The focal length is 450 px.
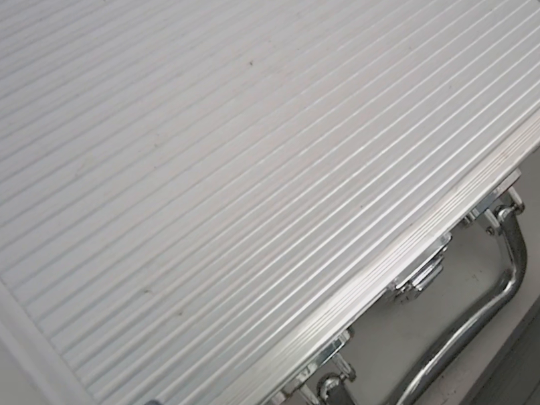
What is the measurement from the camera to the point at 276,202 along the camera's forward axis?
12.2cm

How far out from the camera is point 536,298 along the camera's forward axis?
17.7cm

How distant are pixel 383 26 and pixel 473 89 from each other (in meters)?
0.034

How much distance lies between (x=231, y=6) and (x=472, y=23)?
7.7cm

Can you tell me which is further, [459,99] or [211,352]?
[459,99]

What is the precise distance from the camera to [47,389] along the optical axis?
10.8 centimetres

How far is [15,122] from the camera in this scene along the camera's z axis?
12.6cm

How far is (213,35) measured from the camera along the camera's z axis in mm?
134

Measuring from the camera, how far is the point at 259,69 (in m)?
0.132

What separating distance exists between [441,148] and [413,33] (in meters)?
0.037

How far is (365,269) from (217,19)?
0.079 meters

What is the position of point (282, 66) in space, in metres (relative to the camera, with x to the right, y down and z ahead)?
(0.005, -0.037, 0.133)

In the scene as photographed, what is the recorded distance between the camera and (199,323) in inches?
4.50

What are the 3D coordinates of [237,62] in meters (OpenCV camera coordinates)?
(-0.008, -0.037, 0.132)

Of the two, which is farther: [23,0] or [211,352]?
[23,0]

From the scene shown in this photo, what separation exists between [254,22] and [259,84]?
1.9 centimetres

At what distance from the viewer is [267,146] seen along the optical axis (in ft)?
0.413

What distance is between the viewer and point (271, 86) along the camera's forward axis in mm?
131

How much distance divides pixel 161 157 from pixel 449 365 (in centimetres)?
13.2

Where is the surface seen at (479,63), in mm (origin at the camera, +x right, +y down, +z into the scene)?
(68, -42, 137)
